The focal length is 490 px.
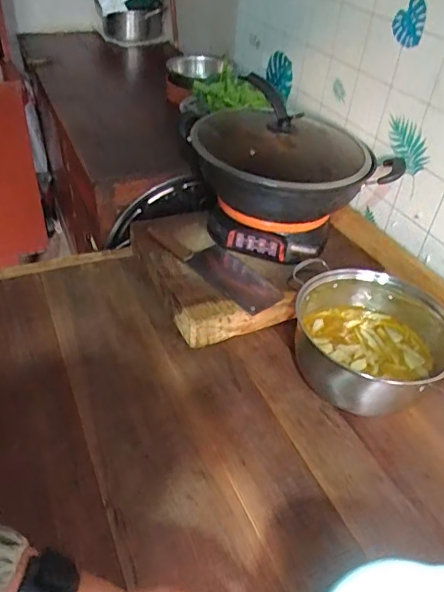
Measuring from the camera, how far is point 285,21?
1267 millimetres

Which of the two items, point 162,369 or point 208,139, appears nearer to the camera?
point 162,369

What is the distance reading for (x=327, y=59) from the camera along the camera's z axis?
3.639 ft

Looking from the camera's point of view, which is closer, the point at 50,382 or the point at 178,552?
the point at 178,552

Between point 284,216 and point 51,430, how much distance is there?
0.540 m

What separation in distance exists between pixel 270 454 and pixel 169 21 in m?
2.105

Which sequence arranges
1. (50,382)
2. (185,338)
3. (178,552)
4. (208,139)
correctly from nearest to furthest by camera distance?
(178,552), (50,382), (185,338), (208,139)

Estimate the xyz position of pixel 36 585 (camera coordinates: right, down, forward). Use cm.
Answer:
(-12.0, 18.8, 31.6)

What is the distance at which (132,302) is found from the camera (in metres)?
0.922

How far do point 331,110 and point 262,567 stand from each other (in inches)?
37.70

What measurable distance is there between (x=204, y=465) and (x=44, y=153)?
1.823 metres

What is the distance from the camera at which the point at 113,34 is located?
7.050ft

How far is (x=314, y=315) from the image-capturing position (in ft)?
2.894

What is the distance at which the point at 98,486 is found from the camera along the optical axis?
652mm

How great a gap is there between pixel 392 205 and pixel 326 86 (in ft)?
1.094

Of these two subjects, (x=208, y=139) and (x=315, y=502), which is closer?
(x=315, y=502)

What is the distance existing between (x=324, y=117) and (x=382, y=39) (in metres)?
0.236

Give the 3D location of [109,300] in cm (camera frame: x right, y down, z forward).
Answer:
(-21.6, 0.9, 93.2)

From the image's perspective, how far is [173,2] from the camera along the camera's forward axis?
7.185 feet

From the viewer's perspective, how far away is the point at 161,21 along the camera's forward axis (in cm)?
215.6

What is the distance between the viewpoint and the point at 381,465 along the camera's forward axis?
0.709m

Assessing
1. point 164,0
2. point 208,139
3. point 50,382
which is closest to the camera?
point 50,382

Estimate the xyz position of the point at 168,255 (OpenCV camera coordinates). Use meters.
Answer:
(-0.105, -0.080, 0.954)
